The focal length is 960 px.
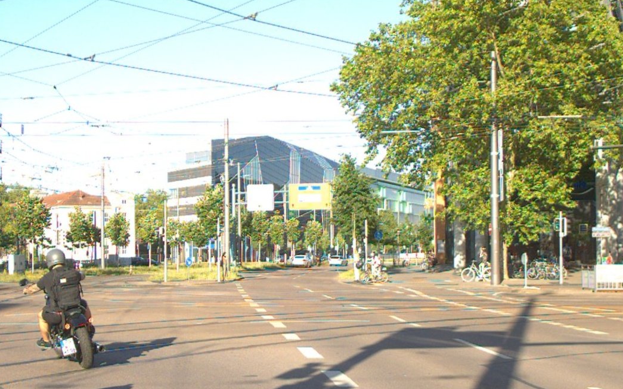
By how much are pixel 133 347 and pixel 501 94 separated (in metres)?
35.3

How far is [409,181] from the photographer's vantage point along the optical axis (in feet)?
188

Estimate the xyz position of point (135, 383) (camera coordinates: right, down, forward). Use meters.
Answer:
(-2.10, 2.14, 11.25)

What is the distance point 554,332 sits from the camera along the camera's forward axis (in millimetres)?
18640

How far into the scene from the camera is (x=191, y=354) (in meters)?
14.6

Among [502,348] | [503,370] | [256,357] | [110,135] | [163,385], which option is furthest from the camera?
[110,135]

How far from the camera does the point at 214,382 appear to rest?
37.3 feet

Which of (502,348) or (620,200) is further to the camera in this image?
(620,200)

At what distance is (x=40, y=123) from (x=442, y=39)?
26.8m

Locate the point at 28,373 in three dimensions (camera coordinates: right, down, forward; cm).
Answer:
(-364, 220, 1207)

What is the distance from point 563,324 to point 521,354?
584 centimetres

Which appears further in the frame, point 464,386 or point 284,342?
point 284,342

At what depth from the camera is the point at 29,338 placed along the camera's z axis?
17.4 meters

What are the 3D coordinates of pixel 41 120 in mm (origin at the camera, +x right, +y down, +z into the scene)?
(-8381, -2206, 29445)

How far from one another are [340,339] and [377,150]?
42301mm

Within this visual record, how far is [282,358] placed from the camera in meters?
14.1

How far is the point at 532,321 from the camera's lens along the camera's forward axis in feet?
69.2

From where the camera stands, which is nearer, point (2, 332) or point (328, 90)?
point (2, 332)

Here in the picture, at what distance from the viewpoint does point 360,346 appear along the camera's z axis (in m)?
15.8

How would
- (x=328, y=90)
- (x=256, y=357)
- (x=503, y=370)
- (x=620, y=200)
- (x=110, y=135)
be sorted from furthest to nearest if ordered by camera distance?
(x=620, y=200), (x=328, y=90), (x=110, y=135), (x=256, y=357), (x=503, y=370)

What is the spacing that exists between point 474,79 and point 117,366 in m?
40.8

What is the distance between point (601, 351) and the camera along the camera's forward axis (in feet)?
50.4

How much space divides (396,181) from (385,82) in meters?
5.81
